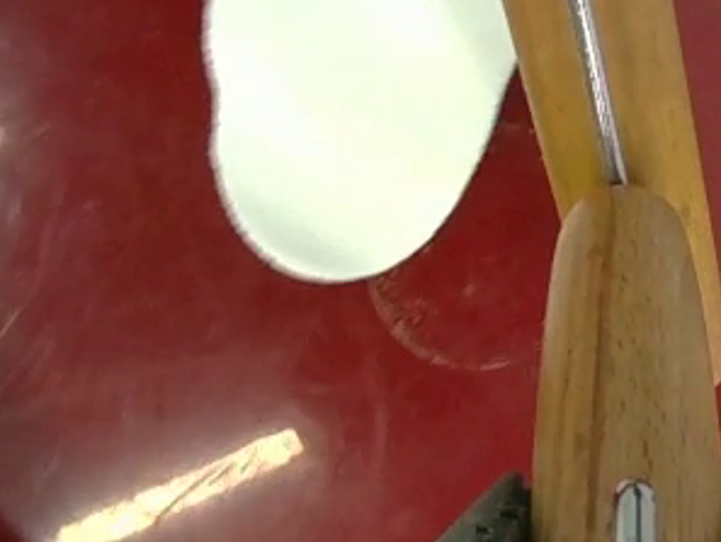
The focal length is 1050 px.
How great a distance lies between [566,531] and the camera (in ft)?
0.38

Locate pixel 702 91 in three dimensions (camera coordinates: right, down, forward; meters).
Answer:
(0.099, -0.054, 0.300)

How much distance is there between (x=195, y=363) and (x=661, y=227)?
164 millimetres

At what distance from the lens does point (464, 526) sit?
4.65 inches

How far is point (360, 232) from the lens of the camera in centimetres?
28.6

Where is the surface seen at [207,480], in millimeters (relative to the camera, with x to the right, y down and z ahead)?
(-39, 56, 297)

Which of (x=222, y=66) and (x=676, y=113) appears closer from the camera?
(x=676, y=113)

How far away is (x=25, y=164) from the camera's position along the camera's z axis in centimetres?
26.6

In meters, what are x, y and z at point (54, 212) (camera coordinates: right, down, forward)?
(-0.068, -0.013, 0.270)

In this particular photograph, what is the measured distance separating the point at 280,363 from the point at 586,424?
0.18m

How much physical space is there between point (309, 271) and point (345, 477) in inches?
2.47

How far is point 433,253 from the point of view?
0.965ft

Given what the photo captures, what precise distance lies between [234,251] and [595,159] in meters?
0.13

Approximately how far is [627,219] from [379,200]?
0.14 metres

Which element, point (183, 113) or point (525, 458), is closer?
point (183, 113)

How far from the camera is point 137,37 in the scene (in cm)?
26.5

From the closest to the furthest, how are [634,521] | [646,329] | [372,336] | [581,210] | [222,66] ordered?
[634,521]
[646,329]
[581,210]
[222,66]
[372,336]

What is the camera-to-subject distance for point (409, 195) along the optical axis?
11.27 inches

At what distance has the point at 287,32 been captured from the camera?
269mm

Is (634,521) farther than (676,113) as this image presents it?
No

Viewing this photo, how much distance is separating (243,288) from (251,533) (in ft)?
0.23

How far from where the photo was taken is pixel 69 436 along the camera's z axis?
283 millimetres

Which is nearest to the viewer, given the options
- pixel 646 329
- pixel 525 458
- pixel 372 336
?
pixel 646 329
